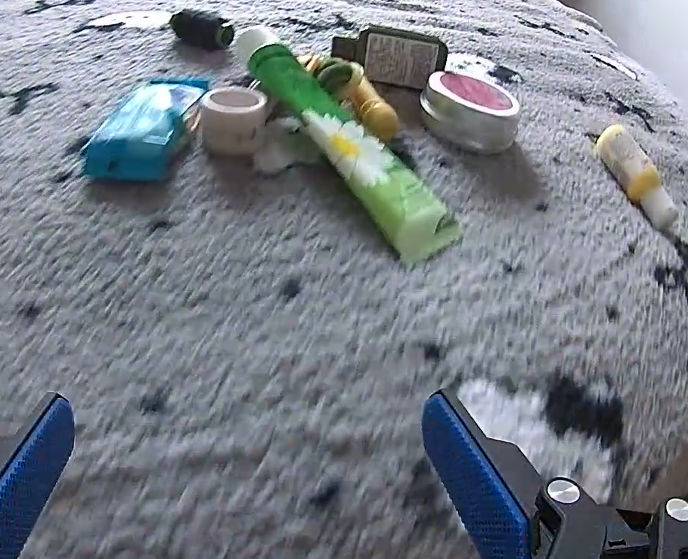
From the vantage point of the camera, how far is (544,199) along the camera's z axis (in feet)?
0.852

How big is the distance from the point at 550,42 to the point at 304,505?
604 millimetres

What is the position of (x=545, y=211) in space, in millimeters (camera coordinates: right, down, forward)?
(119, -38, 252)

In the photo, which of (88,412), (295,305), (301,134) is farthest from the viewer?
(301,134)

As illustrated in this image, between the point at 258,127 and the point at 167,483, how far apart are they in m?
0.169

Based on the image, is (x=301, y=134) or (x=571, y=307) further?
(x=301, y=134)

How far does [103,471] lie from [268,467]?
0.168 feet

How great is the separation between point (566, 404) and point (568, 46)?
0.554m

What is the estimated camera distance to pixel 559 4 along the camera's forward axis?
71.7 centimetres

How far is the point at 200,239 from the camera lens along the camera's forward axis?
18.5 centimetres

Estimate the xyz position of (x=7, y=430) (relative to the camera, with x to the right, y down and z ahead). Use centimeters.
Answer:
(-10.5, 5.1, 11.5)

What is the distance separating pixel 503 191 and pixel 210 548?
23.0 cm

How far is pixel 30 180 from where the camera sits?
187 millimetres

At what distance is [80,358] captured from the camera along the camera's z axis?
139 millimetres

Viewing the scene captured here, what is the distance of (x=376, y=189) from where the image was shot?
0.210 meters

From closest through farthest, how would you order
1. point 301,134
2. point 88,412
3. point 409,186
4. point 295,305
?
point 88,412
point 295,305
point 409,186
point 301,134

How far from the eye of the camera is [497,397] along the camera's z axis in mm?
161

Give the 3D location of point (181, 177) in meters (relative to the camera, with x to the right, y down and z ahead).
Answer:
(-0.076, -0.048, 0.207)

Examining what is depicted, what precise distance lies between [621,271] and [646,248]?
0.046 m

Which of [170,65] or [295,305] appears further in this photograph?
[170,65]

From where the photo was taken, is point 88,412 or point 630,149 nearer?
point 88,412

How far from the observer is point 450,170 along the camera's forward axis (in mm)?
258

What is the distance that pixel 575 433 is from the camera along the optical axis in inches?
6.33
